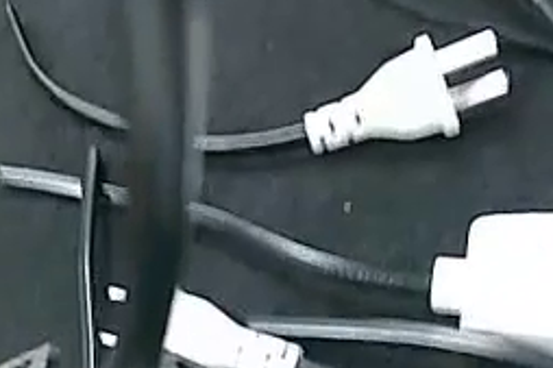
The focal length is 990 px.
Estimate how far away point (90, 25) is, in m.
0.34
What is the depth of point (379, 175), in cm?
26.9
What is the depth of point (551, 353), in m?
0.22
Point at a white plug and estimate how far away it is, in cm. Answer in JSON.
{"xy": [403, 103], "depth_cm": 26.3}
